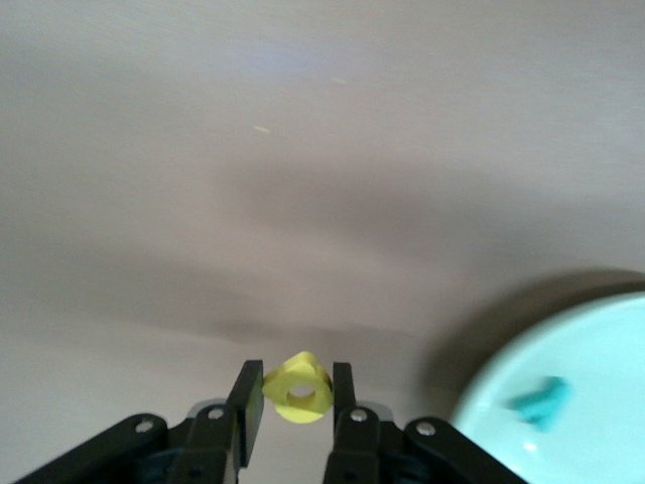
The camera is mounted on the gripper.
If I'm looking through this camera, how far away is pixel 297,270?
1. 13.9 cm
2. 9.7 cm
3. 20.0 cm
3
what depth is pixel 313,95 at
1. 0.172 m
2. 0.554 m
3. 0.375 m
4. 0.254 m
1
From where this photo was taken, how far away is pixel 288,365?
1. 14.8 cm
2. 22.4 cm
1
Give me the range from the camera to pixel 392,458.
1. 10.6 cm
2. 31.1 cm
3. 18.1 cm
1
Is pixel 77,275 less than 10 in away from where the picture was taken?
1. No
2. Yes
2
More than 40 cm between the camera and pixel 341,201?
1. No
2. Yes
1
